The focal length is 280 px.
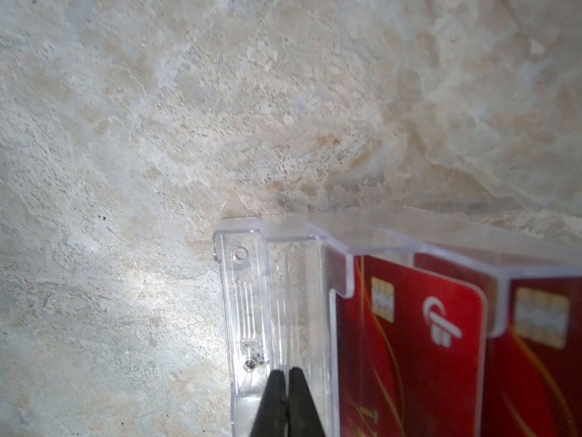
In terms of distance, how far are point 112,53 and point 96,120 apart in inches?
1.28

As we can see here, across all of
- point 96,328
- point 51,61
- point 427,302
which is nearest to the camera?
point 427,302

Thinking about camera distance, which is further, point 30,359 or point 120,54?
point 30,359

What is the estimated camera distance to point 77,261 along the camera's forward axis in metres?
0.153

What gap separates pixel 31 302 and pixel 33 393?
0.189 ft

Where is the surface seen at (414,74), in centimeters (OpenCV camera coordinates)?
(6.0, -6.6, 14.2)

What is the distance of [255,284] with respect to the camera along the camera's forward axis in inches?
6.12

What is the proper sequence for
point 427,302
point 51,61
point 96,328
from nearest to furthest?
point 427,302 < point 51,61 < point 96,328

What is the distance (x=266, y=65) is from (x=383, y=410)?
0.145 metres

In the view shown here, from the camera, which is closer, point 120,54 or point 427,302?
point 427,302

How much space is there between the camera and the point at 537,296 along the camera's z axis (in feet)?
0.205

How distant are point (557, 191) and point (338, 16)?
0.458 feet

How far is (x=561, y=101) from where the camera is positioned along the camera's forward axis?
144 mm

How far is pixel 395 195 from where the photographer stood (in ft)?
0.492

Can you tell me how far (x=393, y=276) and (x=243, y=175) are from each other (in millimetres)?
95

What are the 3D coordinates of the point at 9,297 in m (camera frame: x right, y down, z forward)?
(-0.165, 0.043, 0.155)

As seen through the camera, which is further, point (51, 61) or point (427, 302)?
point (51, 61)

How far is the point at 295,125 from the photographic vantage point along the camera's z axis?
0.144 meters

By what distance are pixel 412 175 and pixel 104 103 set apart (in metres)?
0.164

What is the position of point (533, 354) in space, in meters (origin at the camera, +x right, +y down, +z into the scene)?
(0.055, 0.029, 0.064)

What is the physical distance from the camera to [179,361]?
0.531ft

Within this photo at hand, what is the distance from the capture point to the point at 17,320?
157 millimetres

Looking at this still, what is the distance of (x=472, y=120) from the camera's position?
5.71 inches
